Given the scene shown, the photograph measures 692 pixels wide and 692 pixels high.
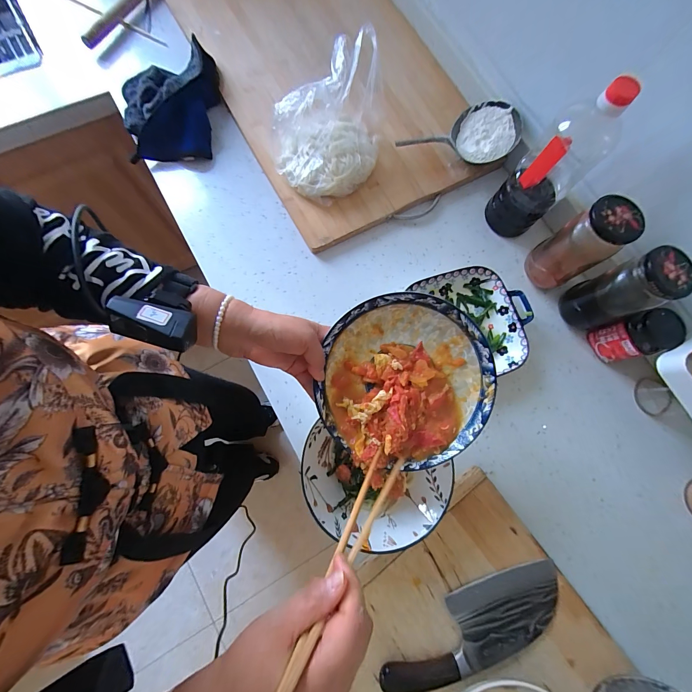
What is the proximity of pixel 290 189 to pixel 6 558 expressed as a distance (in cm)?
53.9

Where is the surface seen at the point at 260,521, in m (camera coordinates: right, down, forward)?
(-0.313, 0.647, 1.155)

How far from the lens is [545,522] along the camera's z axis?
483mm

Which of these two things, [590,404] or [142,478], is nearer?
[142,478]

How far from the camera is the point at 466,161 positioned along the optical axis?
57.7cm

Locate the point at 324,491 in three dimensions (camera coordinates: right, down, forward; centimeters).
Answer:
(-2.9, 19.3, 41.6)

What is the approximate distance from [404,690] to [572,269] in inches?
24.44

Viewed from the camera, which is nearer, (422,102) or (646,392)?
(646,392)

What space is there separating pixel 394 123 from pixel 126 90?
20.15 inches

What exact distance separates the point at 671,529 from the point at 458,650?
1.307 feet

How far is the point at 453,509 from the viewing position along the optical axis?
0.46 metres

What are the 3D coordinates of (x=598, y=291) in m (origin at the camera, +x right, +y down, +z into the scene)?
(0.383, -0.083, 0.477)

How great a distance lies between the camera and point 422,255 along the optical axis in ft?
1.86

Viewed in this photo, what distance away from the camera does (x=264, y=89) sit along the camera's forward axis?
58.5 centimetres

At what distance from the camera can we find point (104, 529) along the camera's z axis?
217 mm

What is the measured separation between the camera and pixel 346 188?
21.04 inches

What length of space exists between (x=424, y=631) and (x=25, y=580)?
45.4 cm

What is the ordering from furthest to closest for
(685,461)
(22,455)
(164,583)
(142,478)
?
(685,461) → (164,583) → (142,478) → (22,455)

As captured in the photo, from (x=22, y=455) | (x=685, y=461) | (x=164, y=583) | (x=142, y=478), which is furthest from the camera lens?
(x=685, y=461)

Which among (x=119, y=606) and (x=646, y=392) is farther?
(x=646, y=392)

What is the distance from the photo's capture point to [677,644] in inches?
18.50

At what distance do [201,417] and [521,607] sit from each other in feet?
1.66

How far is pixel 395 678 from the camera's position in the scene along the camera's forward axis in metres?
0.39
